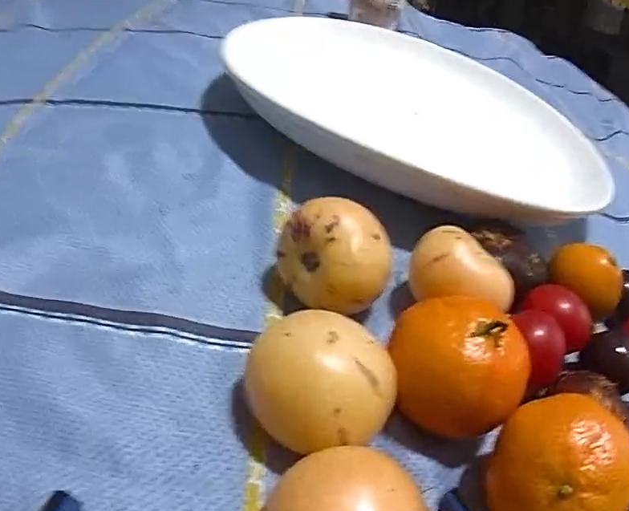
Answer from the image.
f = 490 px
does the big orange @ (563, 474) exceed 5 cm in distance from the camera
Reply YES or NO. YES.
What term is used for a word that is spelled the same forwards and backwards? It is called a palindrome.
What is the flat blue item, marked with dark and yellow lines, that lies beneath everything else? A blue tablecloth or similar cloth
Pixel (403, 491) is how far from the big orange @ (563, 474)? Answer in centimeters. 4.4 cm.
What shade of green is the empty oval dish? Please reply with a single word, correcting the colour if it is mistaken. White
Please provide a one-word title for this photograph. Produce
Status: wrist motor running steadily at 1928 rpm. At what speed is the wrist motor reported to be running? The wrist motor is reported to be running at 1928 rpm.
